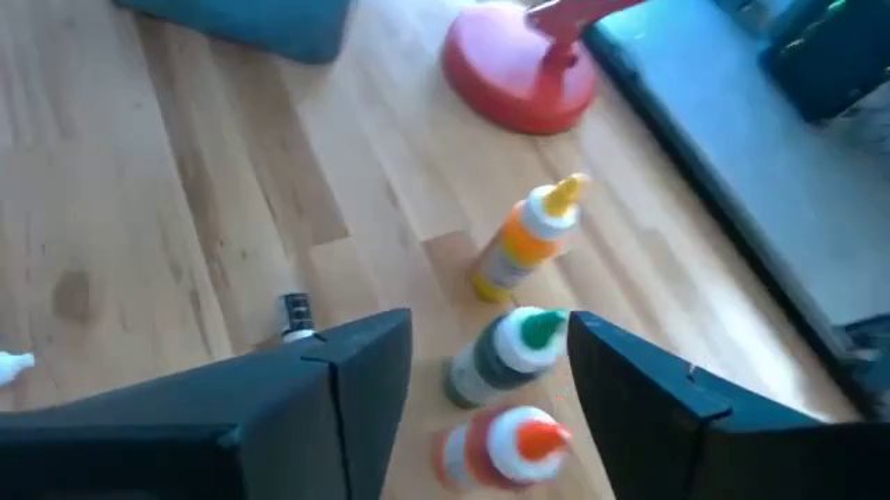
* **the orange bottle located at column 543, row 217 aperture needed:** 33mm.
* **3D dist the orange bottle located at column 543, row 217 to the cap located at column 543, row 325:** 67mm.
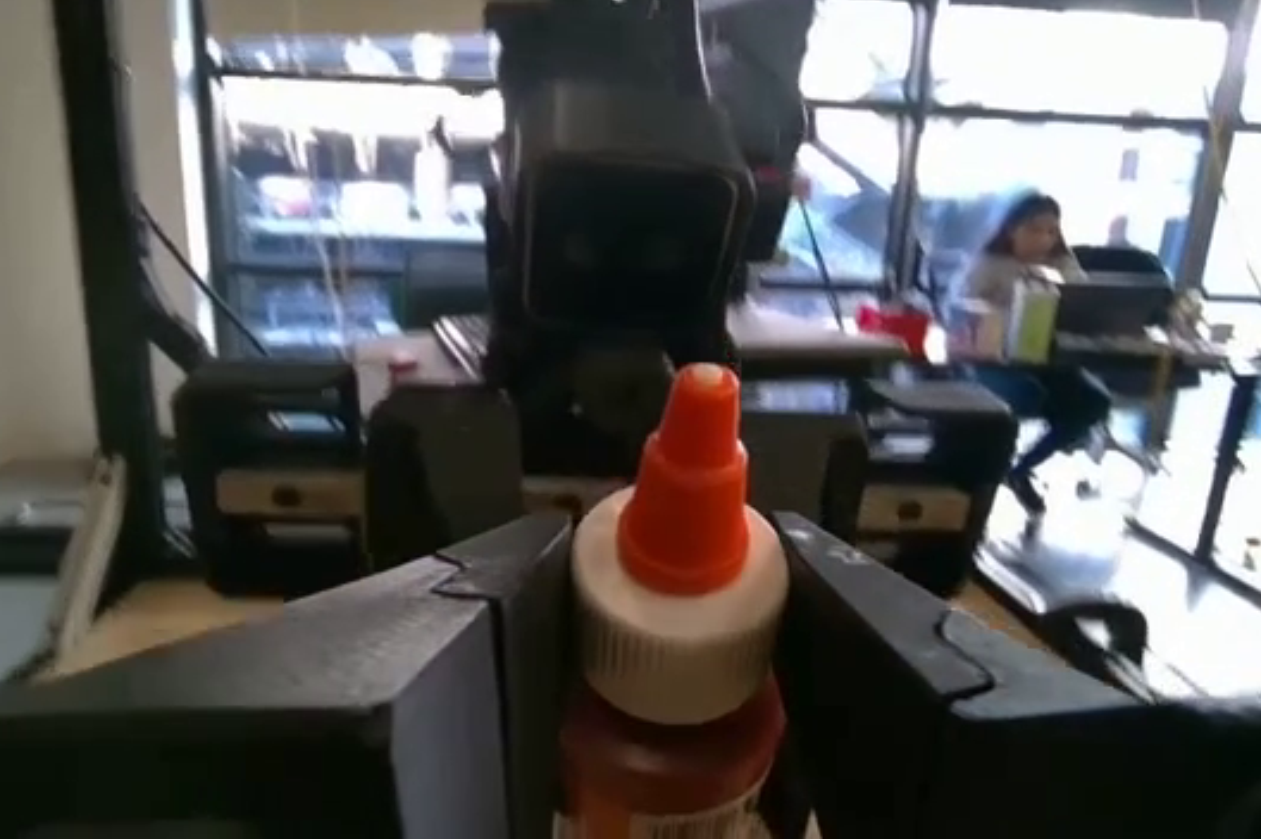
* **the orange cap located at column 680, row 532 aperture needed:** 12mm.
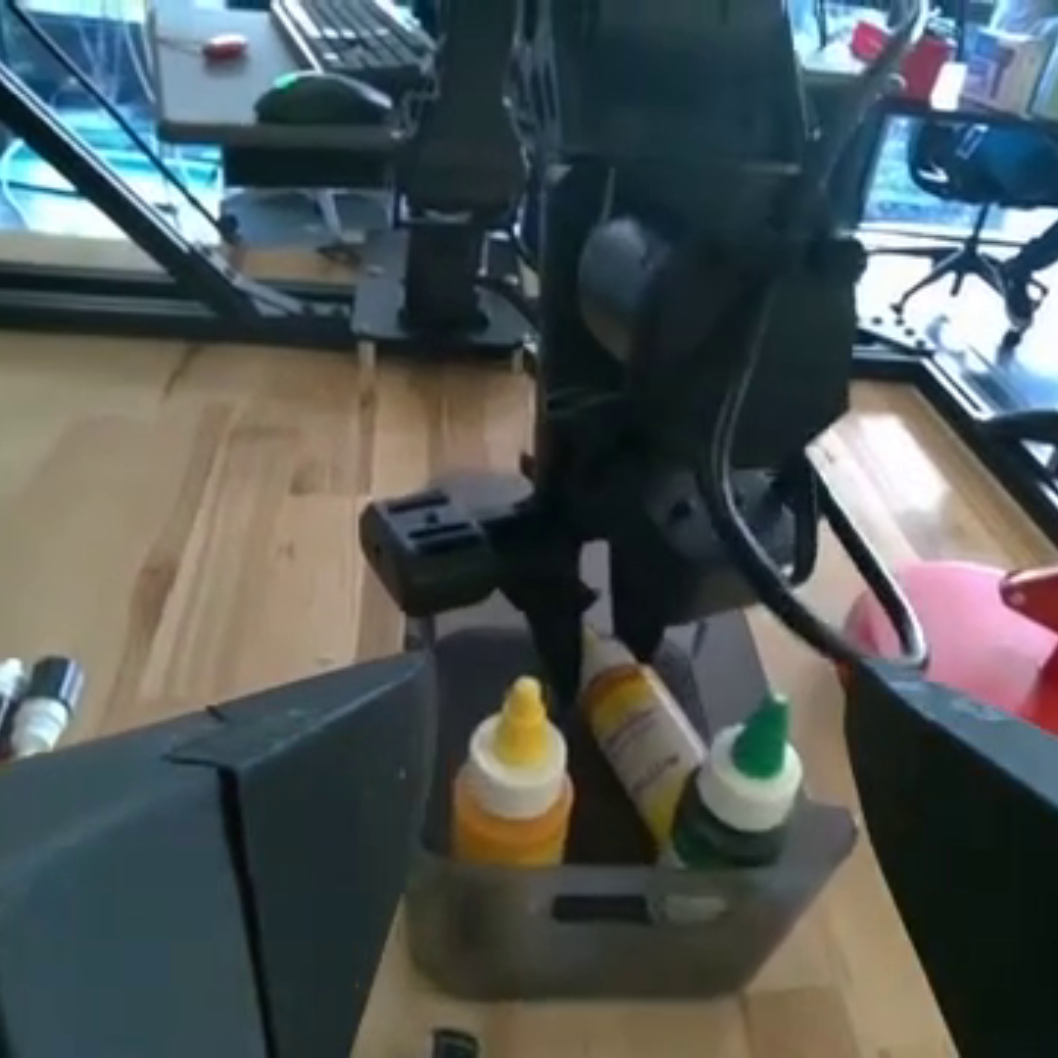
* **the yellow bottle located at column 509, row 780 aperture needed:** 30mm.
